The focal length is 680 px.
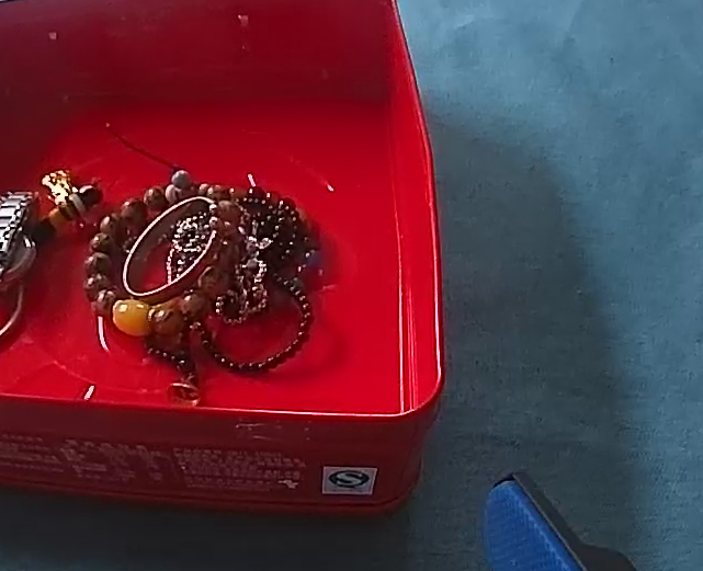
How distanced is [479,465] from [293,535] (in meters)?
0.07

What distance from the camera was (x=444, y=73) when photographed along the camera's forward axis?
0.35 m

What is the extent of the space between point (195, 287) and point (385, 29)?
159mm

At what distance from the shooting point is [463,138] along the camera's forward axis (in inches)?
12.60

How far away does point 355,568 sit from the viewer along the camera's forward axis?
0.20 m

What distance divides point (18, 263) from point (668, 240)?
283 millimetres

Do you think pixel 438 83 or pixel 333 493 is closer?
pixel 333 493

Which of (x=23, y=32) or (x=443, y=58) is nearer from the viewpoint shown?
(x=23, y=32)

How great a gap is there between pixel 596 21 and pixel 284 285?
29.7 cm

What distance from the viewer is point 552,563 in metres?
0.09

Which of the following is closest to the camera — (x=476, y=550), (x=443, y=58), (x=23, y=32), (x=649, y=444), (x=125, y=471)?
(x=125, y=471)

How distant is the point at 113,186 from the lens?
0.966ft

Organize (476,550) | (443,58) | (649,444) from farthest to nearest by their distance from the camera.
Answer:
(443,58) → (649,444) → (476,550)

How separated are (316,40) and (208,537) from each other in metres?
0.23

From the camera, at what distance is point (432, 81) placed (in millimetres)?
348

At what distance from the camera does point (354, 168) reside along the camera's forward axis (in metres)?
0.30

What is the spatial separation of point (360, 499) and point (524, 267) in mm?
125

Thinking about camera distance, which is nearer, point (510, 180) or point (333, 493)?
point (333, 493)

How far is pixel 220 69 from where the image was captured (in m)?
0.33

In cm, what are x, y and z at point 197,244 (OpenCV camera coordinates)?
(-5.8, -1.6, 25.2)

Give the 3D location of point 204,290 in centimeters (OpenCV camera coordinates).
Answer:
(-5.2, 0.2, 23.6)

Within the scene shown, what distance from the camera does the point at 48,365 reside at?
235 millimetres

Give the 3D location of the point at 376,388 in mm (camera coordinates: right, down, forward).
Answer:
(9, 36, 236)
